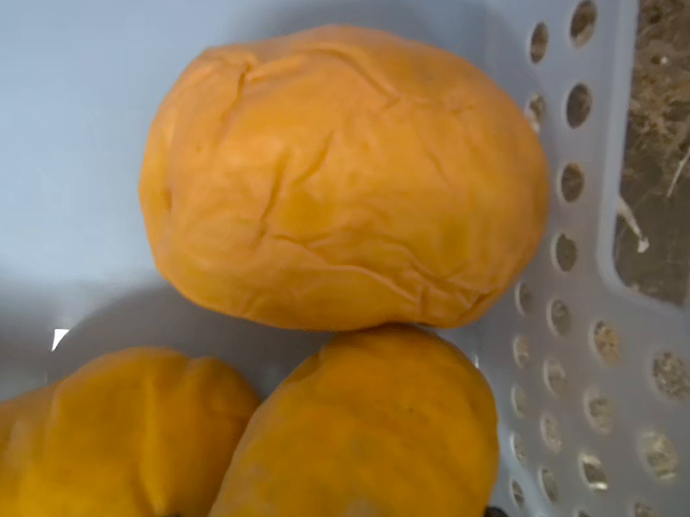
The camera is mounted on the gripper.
Operator: Estimate depth: the surface at <637, 468>. Answer in inches.
Robot: 3.4
Operator: Is the surface at <235, 110> at less than 2 inches from the camera?
Robot: Nope
Operator: Between the surface at <218, 271> and the surface at <570, 496>, what's the distance in inches?
Robot: 3.9
